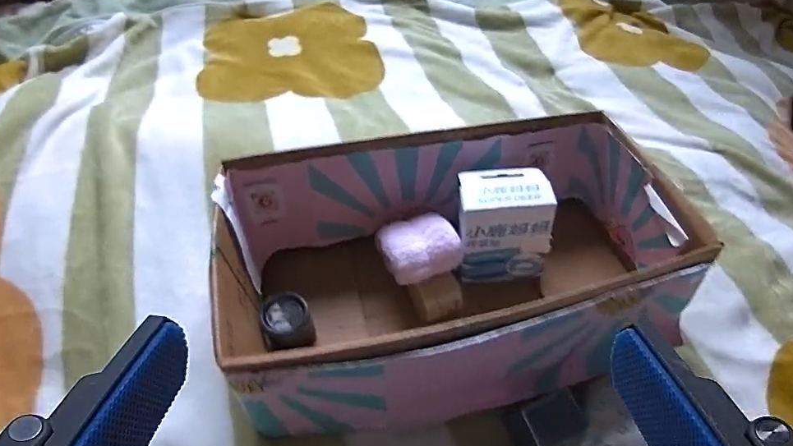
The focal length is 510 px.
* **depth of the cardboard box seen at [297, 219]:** 39 centimeters
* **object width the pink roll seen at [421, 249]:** 6 centimeters
